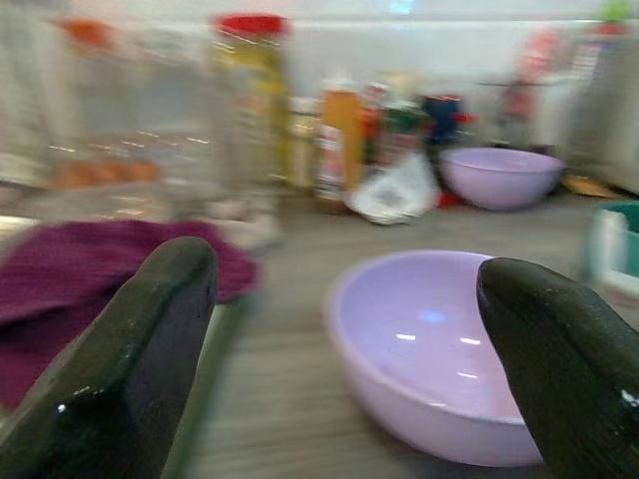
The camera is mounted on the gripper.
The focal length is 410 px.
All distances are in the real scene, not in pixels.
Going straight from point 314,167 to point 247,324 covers 29.5 cm.
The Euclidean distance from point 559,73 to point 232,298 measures 58.2 cm.
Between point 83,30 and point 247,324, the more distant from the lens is point 83,30.
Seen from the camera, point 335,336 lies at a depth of 19.6 cm.
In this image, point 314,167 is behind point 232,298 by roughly 24.2 cm.
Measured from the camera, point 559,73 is 59.5 cm away.
